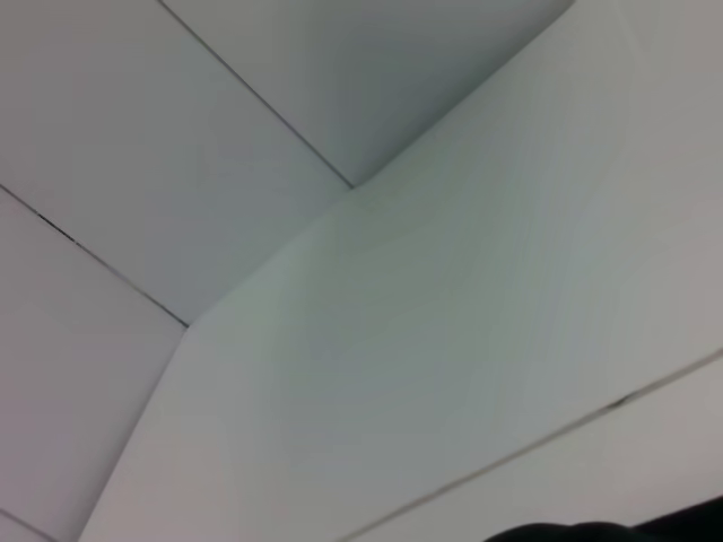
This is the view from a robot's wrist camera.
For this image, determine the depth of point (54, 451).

Depth: 90.0cm.

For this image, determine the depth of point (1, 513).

Depth: 82.1cm.

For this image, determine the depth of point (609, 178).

Depth: 48.0cm.

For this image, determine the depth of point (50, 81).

Depth: 90.7cm.

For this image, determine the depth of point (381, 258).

Depth: 70.8cm.

